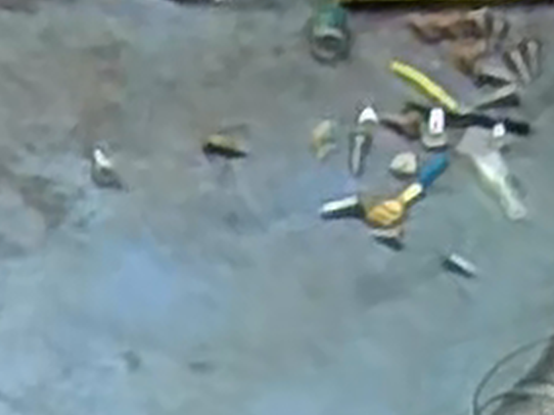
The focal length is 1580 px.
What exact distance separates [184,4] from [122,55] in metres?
0.030

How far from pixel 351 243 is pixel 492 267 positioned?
0.036 metres

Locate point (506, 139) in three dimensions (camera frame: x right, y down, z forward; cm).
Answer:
(6.2, -1.8, 42.5)

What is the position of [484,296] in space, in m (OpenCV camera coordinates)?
(0.051, 0.022, 0.388)

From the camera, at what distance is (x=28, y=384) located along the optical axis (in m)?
0.375

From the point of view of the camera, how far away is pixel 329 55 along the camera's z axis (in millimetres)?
454

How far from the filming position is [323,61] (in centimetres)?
45.5

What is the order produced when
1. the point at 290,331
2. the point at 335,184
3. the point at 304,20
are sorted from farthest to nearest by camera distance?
the point at 304,20, the point at 335,184, the point at 290,331

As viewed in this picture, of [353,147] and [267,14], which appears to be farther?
[267,14]

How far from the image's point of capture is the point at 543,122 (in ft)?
1.419

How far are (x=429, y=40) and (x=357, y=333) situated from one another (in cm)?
11.7

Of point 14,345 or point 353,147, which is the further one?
point 353,147

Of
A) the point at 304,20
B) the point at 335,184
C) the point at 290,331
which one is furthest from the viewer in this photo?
the point at 304,20

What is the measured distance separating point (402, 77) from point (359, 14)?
3.1 cm

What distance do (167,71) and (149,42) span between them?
0.051ft

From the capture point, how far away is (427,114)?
42.8cm

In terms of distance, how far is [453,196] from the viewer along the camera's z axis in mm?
414

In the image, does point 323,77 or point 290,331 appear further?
point 323,77

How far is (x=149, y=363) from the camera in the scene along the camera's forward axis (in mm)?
375

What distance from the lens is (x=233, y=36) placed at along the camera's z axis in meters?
0.468

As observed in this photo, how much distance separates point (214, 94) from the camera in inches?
17.63

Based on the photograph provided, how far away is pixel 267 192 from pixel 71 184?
0.053 meters

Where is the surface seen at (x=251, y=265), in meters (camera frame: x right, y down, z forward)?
(-0.006, 0.015, 0.401)
